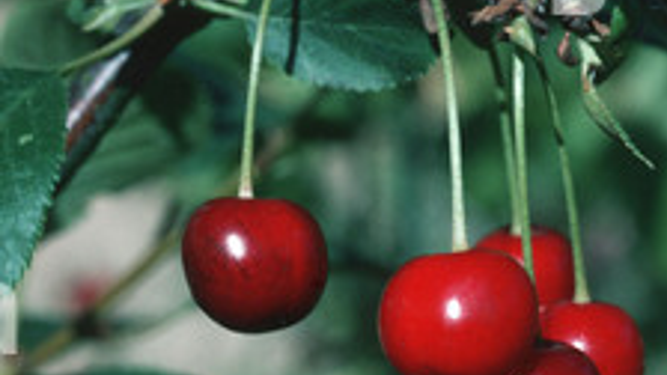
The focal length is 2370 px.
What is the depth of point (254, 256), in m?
0.330
